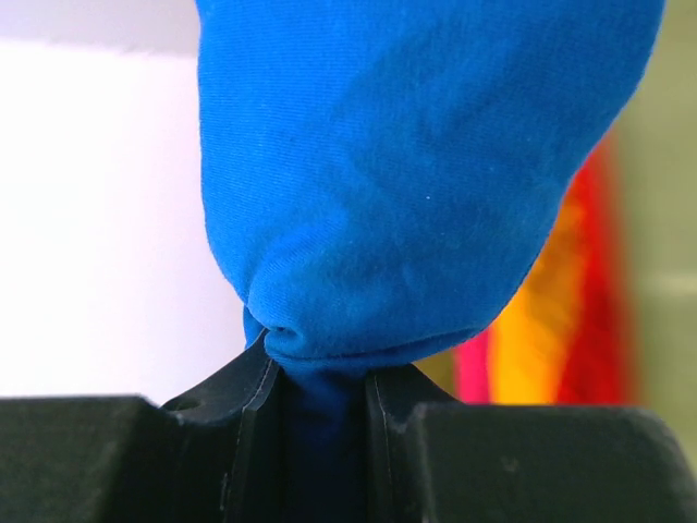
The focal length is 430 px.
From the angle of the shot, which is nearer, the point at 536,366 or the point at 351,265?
the point at 351,265

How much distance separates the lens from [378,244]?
0.266 feet

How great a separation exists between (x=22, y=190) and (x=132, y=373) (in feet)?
0.814

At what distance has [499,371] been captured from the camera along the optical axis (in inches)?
12.10

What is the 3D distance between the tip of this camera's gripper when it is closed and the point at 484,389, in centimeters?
22.2

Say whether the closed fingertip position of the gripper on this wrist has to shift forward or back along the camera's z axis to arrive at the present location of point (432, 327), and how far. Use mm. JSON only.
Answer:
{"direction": "back", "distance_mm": 59}

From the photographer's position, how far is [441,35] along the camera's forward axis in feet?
0.232

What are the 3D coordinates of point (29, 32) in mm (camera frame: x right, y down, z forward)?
(-384, -280, 505)

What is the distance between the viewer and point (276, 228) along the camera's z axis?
85 mm

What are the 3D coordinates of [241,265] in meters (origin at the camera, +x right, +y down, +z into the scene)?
(-0.023, 0.000, 0.090)

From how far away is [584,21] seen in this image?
0.070 metres

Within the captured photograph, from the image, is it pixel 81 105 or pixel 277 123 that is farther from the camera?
pixel 81 105

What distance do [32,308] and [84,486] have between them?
57.2 cm

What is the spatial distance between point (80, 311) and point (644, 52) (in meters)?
0.561

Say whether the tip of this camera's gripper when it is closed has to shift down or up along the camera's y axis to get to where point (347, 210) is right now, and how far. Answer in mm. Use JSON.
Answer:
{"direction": "up", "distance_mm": 29}

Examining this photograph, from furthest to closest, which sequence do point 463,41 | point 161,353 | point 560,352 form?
1. point 161,353
2. point 560,352
3. point 463,41

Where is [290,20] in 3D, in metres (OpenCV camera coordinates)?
(-0.011, -0.043, 0.073)

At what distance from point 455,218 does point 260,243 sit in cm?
3.9

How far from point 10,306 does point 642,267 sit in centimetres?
60.4

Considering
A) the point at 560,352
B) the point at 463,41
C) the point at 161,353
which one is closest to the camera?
the point at 463,41

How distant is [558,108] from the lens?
77 mm

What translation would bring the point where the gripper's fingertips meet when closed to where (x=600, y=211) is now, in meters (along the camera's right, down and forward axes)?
(0.162, -0.053, 0.115)

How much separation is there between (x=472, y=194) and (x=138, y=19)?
605 mm

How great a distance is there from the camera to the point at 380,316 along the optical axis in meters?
0.085

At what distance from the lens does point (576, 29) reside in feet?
0.231

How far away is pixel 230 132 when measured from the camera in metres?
0.083

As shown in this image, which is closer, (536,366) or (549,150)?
(549,150)
